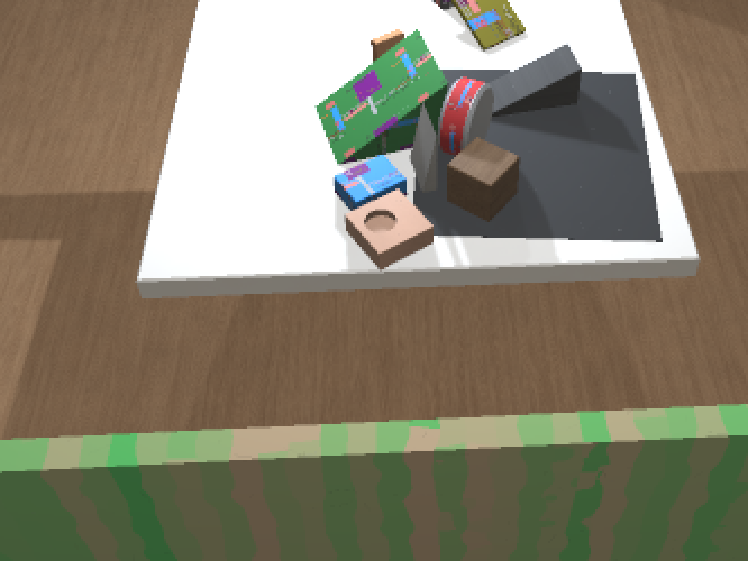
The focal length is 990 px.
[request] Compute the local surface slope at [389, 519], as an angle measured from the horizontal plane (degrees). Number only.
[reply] 90
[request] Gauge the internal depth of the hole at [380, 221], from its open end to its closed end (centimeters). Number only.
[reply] 0.9
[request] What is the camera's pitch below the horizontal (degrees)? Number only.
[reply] 50
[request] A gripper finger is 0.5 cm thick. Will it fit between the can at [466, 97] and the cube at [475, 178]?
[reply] Yep.
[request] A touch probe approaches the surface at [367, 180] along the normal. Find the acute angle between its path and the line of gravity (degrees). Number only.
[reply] 1
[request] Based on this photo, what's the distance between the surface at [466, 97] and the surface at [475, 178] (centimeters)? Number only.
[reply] 9.6
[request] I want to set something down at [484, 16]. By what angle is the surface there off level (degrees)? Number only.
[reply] 30
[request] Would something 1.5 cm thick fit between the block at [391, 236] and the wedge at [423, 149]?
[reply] Yep.
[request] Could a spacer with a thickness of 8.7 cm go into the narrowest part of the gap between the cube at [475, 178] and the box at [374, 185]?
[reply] Nope.
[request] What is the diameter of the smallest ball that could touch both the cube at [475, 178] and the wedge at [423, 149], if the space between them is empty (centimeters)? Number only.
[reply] 1.9
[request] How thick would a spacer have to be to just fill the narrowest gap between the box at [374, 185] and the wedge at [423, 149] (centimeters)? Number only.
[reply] 1.7
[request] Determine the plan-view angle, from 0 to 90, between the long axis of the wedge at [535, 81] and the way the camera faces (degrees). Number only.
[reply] 83
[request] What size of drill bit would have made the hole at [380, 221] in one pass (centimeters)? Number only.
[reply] 3.2
